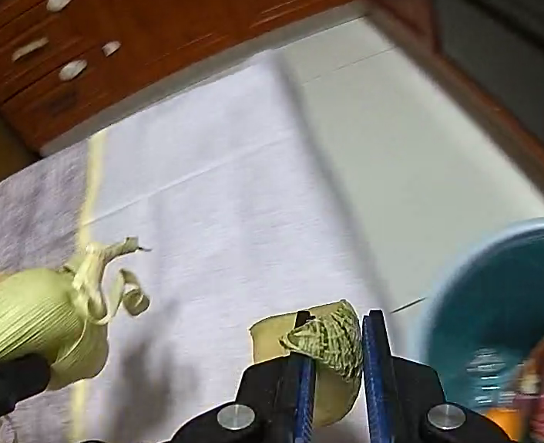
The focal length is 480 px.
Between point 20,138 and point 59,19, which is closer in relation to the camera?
point 59,19

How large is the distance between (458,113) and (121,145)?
2.794 ft

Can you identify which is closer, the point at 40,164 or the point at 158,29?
the point at 40,164

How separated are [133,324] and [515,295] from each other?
12.71 inches

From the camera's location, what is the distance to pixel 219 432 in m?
0.075

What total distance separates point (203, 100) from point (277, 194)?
0.618ft

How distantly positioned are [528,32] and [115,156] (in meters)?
0.643

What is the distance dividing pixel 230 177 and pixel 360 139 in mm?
777

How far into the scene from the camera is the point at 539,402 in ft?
1.130

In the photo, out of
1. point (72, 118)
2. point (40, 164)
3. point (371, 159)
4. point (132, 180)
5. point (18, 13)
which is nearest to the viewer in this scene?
point (132, 180)

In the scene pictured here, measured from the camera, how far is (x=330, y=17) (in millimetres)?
1466

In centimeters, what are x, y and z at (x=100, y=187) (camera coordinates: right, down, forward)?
(-17.4, -3.3, 45.9)

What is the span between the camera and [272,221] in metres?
0.352

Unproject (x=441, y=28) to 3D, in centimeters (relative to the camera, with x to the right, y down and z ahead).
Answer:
(37.8, -44.3, 96.9)

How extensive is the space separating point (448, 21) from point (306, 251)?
828 millimetres

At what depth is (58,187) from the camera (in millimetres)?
492

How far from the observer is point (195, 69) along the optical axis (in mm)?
1496

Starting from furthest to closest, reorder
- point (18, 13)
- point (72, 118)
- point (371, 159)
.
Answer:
point (72, 118)
point (18, 13)
point (371, 159)

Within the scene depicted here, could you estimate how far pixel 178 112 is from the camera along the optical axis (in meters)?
0.501

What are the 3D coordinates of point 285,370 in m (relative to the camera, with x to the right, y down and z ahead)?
(0.002, 0.031, 0.097)

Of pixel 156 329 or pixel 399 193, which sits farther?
pixel 399 193

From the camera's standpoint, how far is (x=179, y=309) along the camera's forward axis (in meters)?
0.328

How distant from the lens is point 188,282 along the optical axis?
0.341 meters
